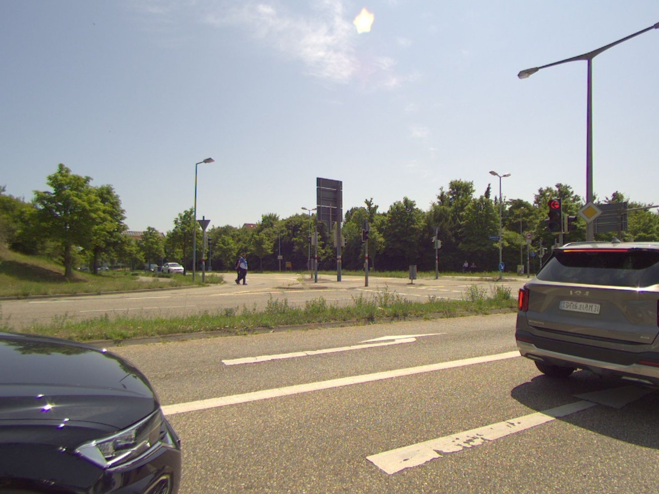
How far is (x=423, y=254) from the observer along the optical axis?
61316 mm

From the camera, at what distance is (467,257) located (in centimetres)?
5986

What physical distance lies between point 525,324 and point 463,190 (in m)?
67.0

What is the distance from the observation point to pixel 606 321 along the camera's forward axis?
176 inches

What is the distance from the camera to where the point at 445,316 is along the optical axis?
35.8 ft

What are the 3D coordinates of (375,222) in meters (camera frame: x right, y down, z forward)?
(6.94, -3.45, 67.20)

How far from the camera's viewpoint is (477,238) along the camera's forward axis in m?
57.3

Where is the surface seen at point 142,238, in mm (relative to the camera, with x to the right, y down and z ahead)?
(-22572, -1020, 52449)

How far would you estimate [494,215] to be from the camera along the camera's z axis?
58946mm

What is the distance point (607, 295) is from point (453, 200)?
61.2 meters

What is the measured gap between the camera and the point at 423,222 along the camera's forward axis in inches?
2491

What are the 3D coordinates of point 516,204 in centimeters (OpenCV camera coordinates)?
(2601, -560, 6315)

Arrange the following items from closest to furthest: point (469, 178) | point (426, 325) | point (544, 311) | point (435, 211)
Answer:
point (544, 311), point (426, 325), point (435, 211), point (469, 178)

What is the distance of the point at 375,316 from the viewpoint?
10.3m

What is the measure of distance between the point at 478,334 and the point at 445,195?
62.2 meters

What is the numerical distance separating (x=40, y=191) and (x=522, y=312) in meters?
29.4

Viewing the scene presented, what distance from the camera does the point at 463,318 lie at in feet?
34.9

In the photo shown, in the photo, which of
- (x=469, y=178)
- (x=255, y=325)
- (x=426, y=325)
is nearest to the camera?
(x=255, y=325)

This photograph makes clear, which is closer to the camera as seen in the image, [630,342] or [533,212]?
[630,342]

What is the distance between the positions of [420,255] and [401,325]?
53203mm

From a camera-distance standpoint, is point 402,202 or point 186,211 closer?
point 186,211

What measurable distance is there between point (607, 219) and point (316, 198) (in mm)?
27084

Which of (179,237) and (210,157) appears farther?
(179,237)
